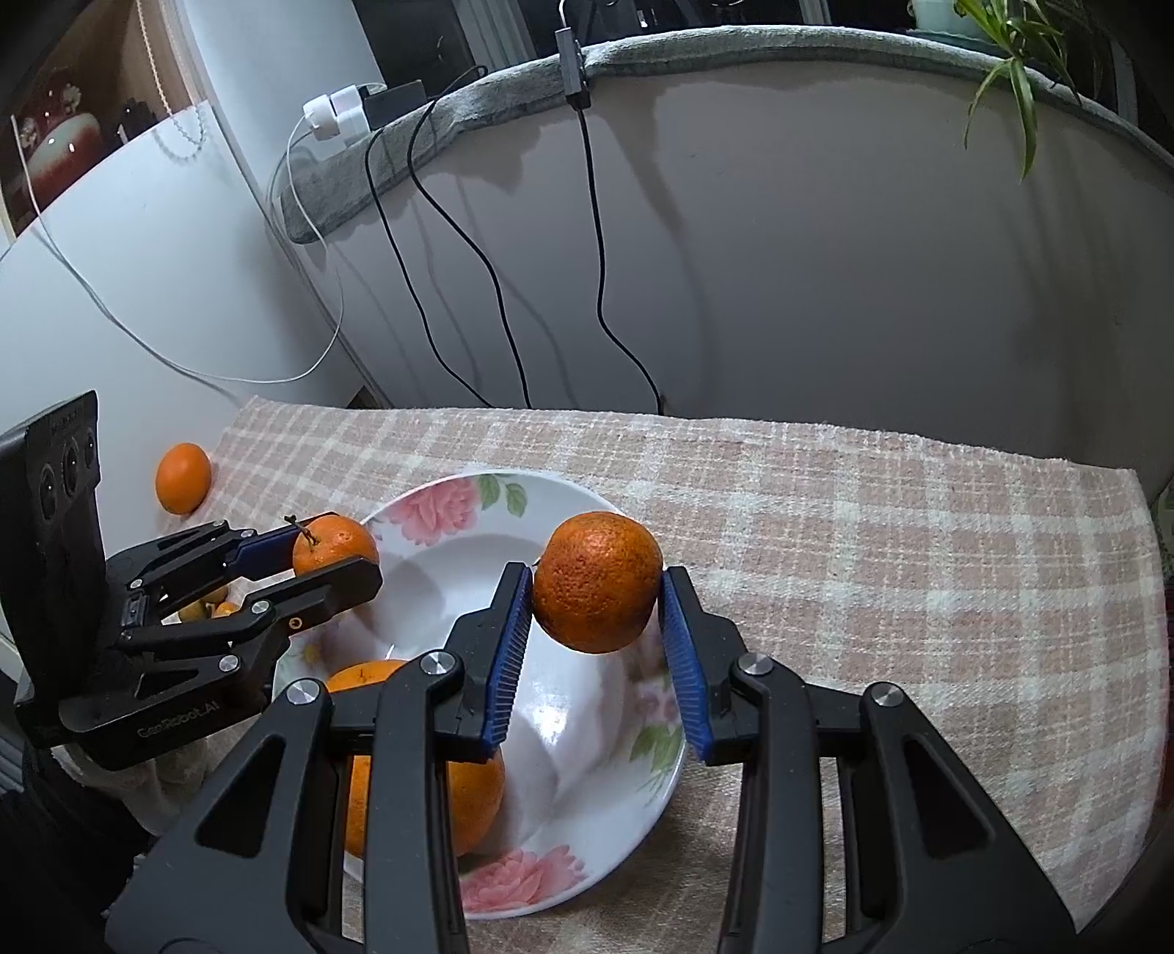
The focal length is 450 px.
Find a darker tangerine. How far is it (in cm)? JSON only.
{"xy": [599, 591], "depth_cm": 10.5}
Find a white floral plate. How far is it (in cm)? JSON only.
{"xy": [448, 507], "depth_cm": 19.6}
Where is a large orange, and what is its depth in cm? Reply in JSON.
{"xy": [470, 800], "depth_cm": 9.5}
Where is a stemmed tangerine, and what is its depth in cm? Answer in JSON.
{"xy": [334, 551], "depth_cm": 14.8}
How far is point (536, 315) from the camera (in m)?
0.44
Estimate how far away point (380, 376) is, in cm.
61.4
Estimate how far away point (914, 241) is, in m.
0.24
